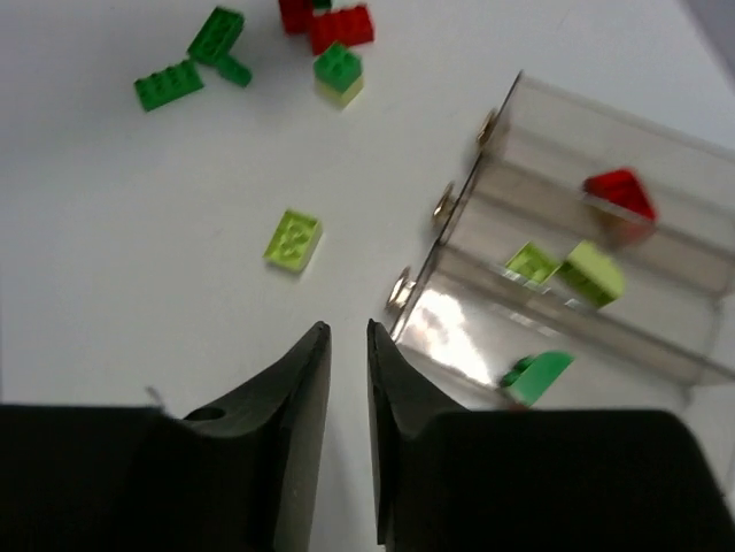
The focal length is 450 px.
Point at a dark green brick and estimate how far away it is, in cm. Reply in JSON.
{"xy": [338, 68], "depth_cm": 40.1}
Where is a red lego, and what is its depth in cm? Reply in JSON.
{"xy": [348, 25], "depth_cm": 43.4}
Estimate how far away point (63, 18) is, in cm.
48.7
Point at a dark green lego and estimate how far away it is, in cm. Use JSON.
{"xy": [177, 81], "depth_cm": 44.1}
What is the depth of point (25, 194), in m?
0.43
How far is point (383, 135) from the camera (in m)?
0.42
